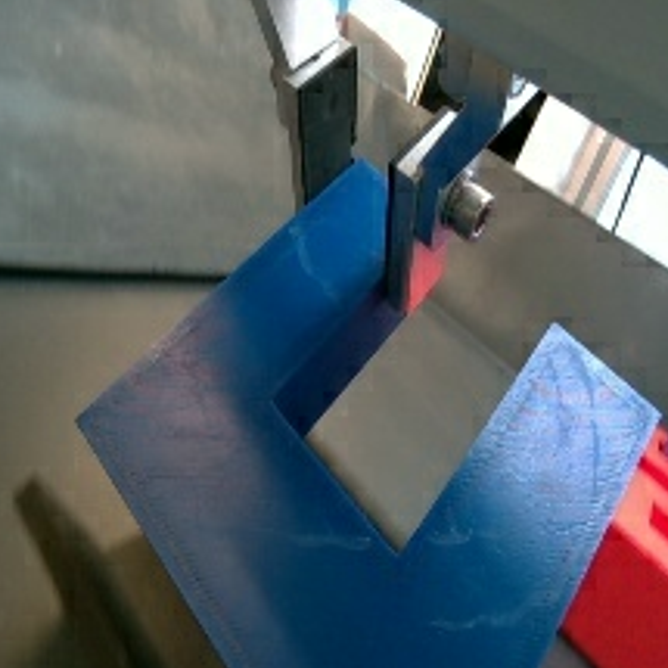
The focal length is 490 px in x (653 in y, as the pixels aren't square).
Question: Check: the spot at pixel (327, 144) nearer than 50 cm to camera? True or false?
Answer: True

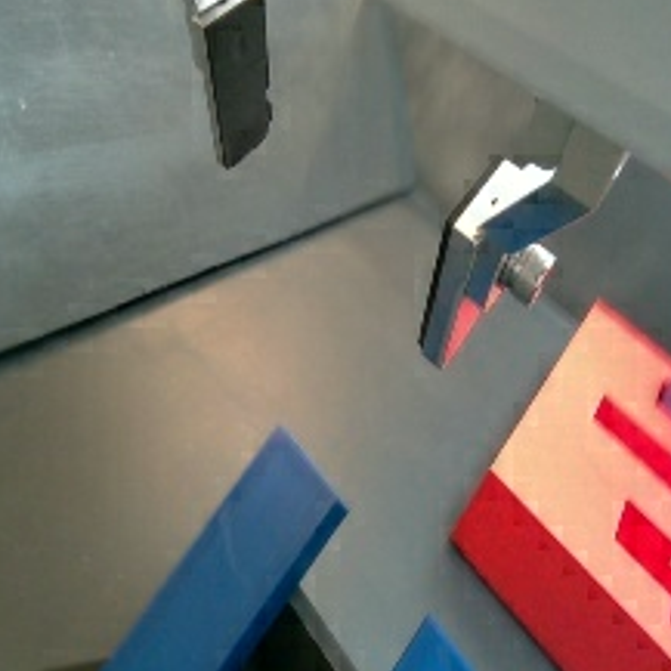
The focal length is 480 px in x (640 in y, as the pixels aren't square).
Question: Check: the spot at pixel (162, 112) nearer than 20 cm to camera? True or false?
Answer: False

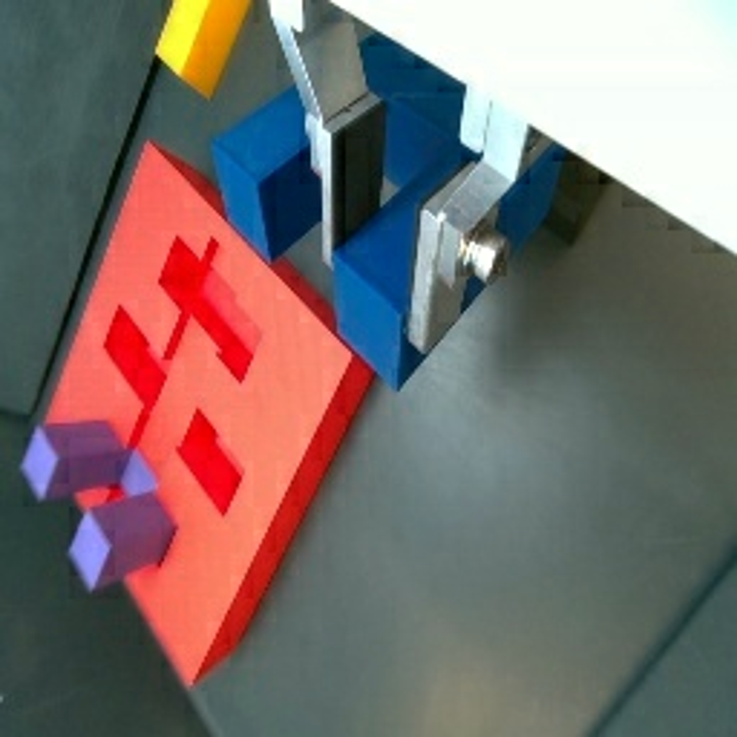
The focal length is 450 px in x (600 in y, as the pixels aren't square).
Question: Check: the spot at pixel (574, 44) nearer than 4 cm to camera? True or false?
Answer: False

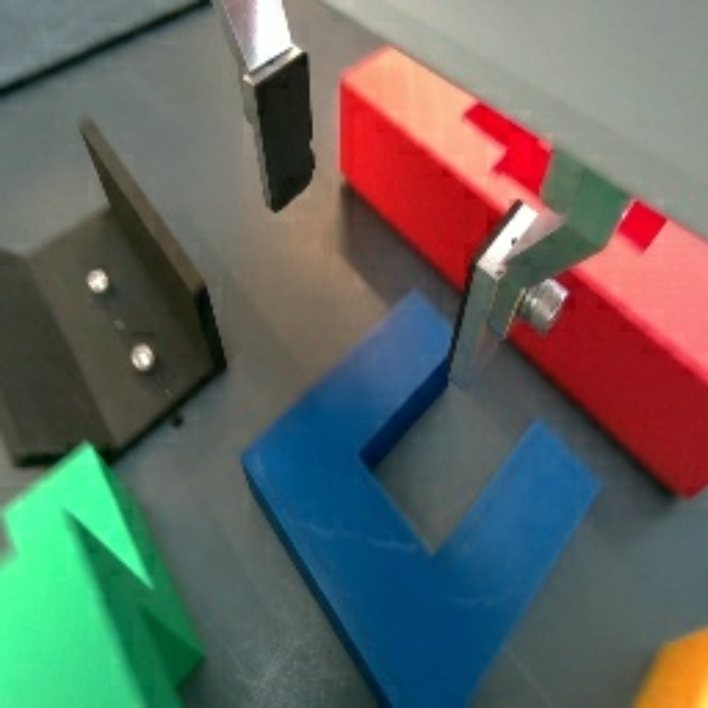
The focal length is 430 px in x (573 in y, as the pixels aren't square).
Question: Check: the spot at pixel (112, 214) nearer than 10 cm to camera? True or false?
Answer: False

